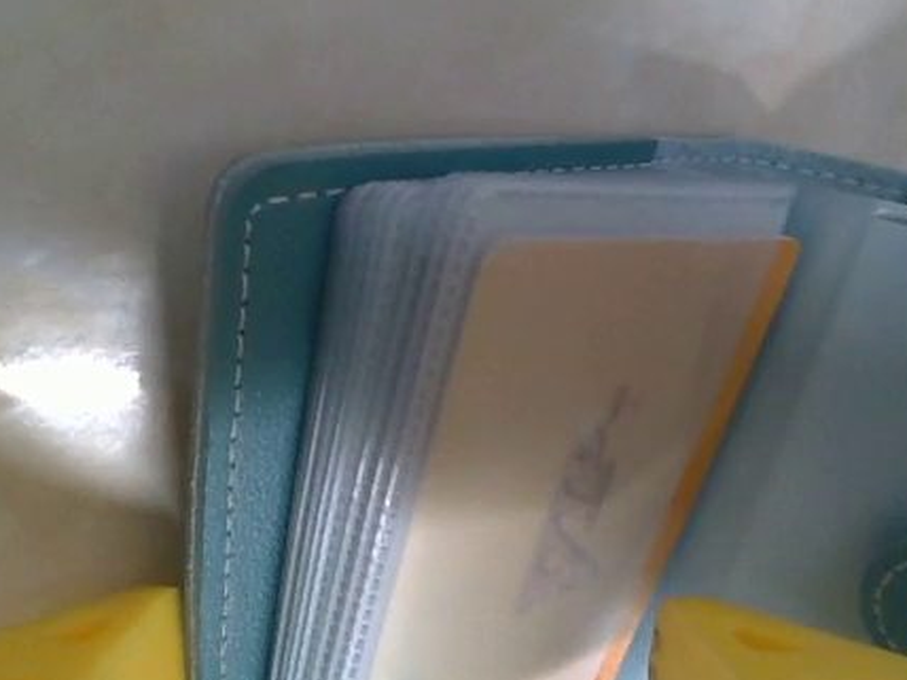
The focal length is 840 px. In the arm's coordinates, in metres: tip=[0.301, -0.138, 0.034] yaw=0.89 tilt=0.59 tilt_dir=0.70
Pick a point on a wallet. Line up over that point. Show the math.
Wallet: pixel (903, 496)
Going straight down, the gripper lands at: (417, 625)
Offset right in the picture ≈ 0.061 m
Offset up in the picture ≈ 0.004 m
Picture right, in the arm's axes = (cos(yaw), sin(yaw)) = (cos(0.89), sin(0.89)) = (0.629, 0.777)
Picture up, in the arm's axes = (-sin(yaw), cos(yaw)) = (-0.777, 0.629)
Move = offset right · picture right + offset up · picture up = 0.061 · (0.629, 0.777) + 0.004 · (-0.777, 0.629) = (0.035, 0.050) m
Target = tip + move = (0.301, -0.138) + (0.035, 0.050) = (0.336, -0.088) m
Distance to move = √(0.035² + 0.050²) = 0.061 m
Lined up already (within 0.02 m)? 0.061 ≥ 0.02, so no
